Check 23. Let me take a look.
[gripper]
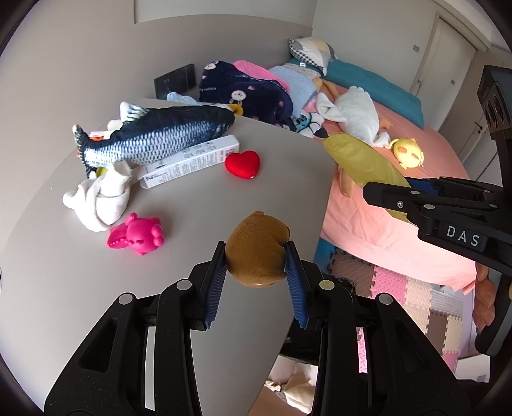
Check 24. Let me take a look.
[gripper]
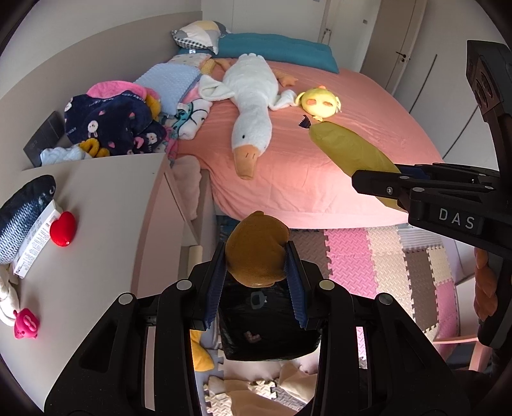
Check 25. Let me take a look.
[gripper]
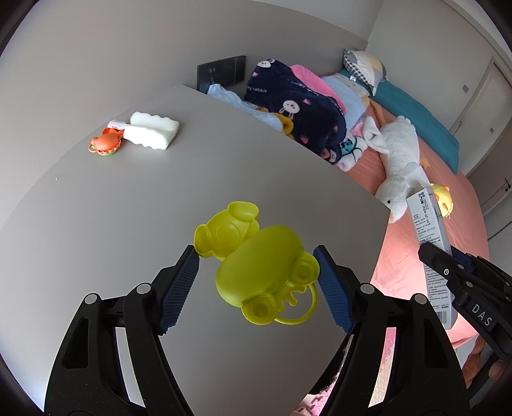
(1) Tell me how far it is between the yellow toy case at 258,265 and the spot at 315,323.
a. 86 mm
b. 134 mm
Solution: b
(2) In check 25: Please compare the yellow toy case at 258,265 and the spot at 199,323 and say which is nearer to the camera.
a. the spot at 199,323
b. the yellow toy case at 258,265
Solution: b
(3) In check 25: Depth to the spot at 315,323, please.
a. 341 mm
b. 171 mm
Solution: b
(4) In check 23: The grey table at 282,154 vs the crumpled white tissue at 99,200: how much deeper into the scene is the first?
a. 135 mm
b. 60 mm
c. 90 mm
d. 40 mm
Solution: a
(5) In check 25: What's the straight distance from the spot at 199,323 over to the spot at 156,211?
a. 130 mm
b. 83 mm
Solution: a
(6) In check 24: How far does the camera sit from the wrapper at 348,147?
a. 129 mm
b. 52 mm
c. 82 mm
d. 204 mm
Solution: a
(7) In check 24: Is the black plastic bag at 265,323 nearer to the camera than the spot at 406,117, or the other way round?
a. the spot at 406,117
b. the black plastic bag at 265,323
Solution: b
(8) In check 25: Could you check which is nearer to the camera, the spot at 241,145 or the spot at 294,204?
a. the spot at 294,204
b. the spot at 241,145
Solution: a
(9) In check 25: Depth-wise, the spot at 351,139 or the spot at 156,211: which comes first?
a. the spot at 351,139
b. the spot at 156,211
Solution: b
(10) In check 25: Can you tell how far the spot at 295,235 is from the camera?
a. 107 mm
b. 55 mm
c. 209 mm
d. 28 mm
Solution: a
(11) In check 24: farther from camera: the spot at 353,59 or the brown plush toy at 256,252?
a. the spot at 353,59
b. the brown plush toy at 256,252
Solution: a
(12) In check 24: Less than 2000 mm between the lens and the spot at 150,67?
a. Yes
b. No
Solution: a
